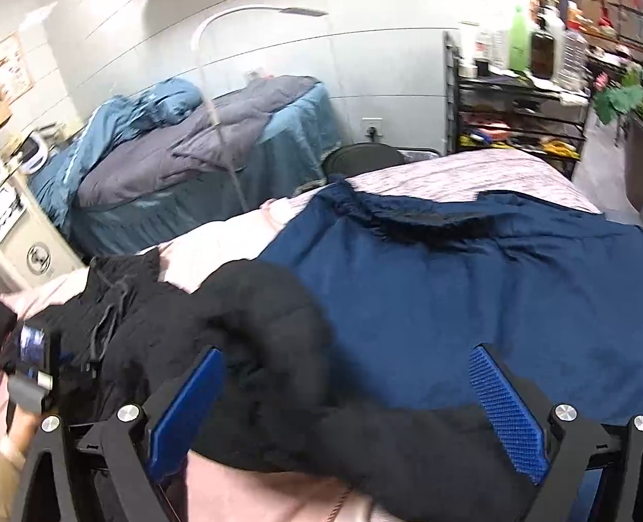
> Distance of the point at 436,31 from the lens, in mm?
898 millimeters.
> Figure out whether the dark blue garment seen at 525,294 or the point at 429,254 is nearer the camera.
The dark blue garment seen at 525,294.
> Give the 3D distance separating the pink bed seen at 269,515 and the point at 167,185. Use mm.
1004 millimeters.
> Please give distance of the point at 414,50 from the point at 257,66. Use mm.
729 millimeters.
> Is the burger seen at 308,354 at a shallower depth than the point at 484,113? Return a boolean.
I'd need a view that shows the burger, and this one doesn't.
